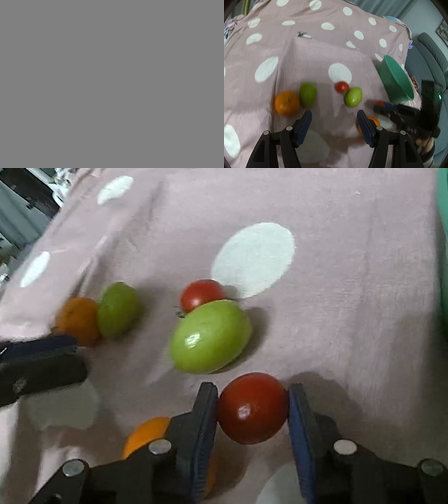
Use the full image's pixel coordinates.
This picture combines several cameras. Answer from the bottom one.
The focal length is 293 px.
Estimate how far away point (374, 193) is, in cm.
19.1
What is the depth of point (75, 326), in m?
0.209
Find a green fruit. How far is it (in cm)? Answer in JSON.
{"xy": [211, 336], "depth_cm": 15.5}
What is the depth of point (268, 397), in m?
0.112
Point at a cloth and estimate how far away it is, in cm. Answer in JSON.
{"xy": [349, 222], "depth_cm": 19.1}
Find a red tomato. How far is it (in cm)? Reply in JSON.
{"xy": [252, 409], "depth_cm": 10.9}
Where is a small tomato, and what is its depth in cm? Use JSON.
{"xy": [202, 294], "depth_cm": 18.6}
